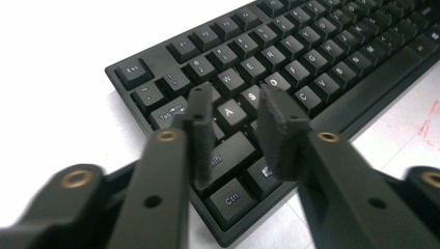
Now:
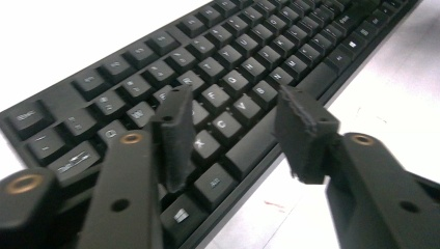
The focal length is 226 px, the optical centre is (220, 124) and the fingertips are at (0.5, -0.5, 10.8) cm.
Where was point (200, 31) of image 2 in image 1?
[281, 12]
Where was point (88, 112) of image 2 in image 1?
[182, 72]
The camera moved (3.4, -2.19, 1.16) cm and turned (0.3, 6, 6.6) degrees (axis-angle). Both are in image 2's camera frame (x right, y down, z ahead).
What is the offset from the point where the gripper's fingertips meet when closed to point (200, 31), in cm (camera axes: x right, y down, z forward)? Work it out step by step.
In image 1: (281, 12)
Lens distortion: small
With the camera's turn undone = (281, 12) rotated by (-0.3, -6, -6.6) degrees = (243, 11)
Shift in x = 243 - 200 = 43 px
Pixels from centre = 243 - 220 = 23 px
Depth = (focal length * move right - pixels from centre * move ahead) / shift = (226 * 3.4 - 23 * 1.16) / 43 = (768.4 - 26.68) / 43 = 741.72 / 43 = 17.2 cm
Right of the camera = (x - centre x) * depth / focal length = (200 - 220) * 17.2 / 226 = -1.5 cm
Down from the camera = (y - centre y) * depth / focal length = (31 - 124) * 17.2 / 226 = -7.1 cm
Offset = (right, down, depth) - fingertips = (-1.5, -7.1, 17.2) - (0.5, -0.5, 10.8) = (-2.0, -6.6, 6.4) cm
Between the fingers? no
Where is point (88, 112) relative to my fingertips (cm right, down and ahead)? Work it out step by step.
In image 1: (182, 72)
Lens distortion: small
With the camera's turn undone = (182, 72) rotated by (-0.3, -6, -6.6) degrees = (151, 78)
Shift in x = 151 - 88 = 63 px
Pixels from centre = 151 - 220 = -69 px
Depth = (focal length * move right - pixels from centre * move ahead) / shift = (226 * 3.4 - (-69) * 1.16) / 63 = (768.4 - (-80.04)) / 63 = 848.44 / 63 = 13.5 cm
Right of the camera = (x - centre x) * depth / focal length = (88 - 220) * 13.5 / 226 = -7.9 cm
Down from the camera = (y - centre y) * depth / focal length = (112 - 124) * 13.5 / 226 = -0.7 cm
Offset = (right, down, depth) - fingertips = (-7.9, -0.7, 13.5) - (0.5, -0.5, 10.8) = (-8.4, -0.2, 2.7) cm
Between the fingers? no
